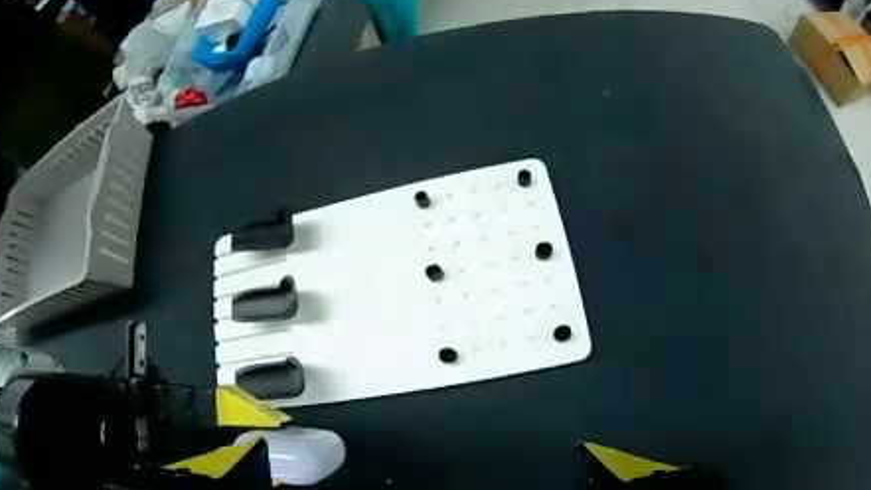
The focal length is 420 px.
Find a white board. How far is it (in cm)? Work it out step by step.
Position in the image: (370, 330)
Edge pixels: (372, 195), (409, 389)
Span in pixels = sqrt((409 - 372)^2 + (389 - 195)^2) = 197 px
True span: about 15.5 cm
Depth = focal length * true span / span in pixels = 420 * 15.5 / 197 = 33.0 cm
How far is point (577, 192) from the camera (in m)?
0.30
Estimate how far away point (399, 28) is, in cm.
119.0
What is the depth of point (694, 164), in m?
0.29
